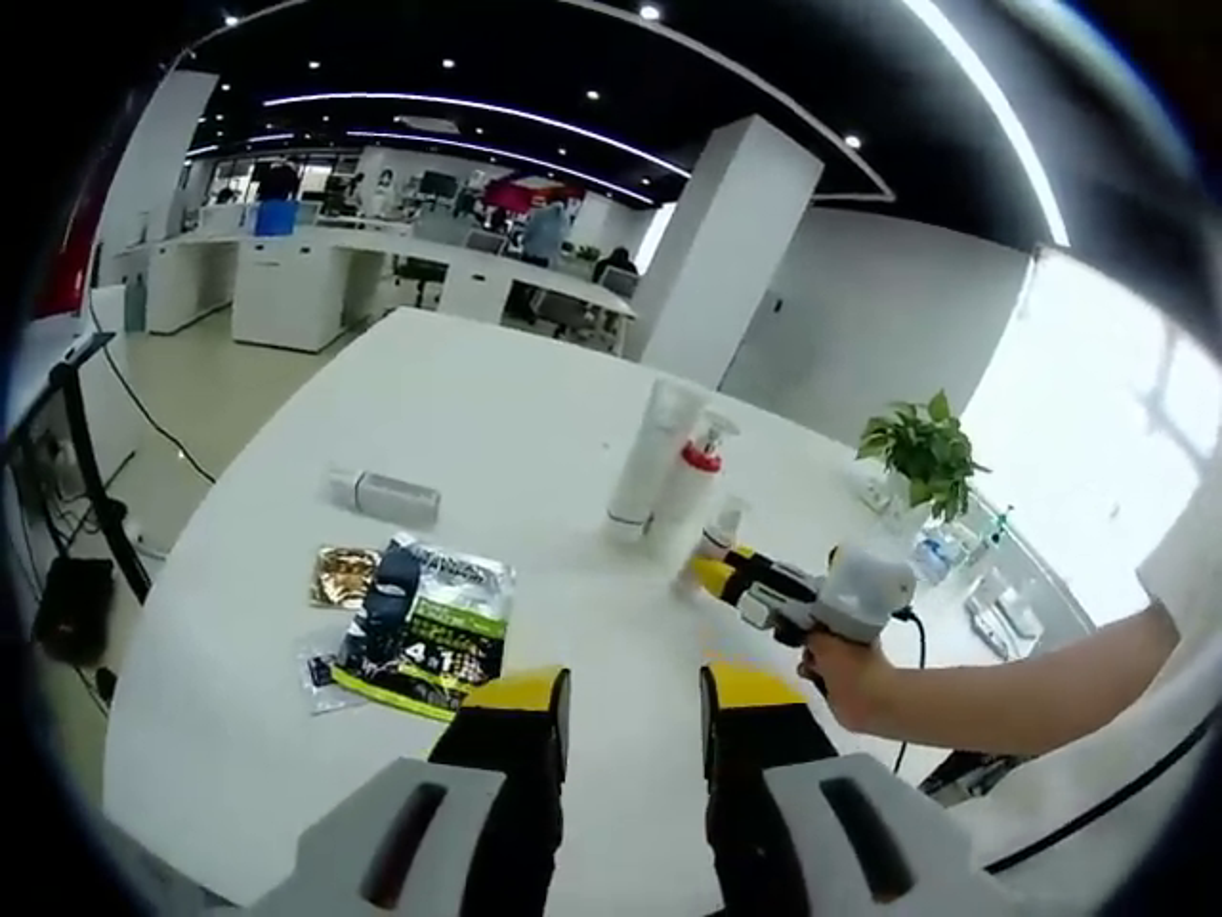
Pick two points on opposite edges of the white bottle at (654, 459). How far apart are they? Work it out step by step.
Actual size: about 17.4 cm
Endpoints: (623, 540), (683, 384)
Size in pixels = sqrt((683 - 623)^2 + (540 - 384)^2) = 167 px
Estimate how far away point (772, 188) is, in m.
2.15
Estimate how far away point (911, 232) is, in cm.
202.6
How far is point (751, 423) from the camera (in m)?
1.11
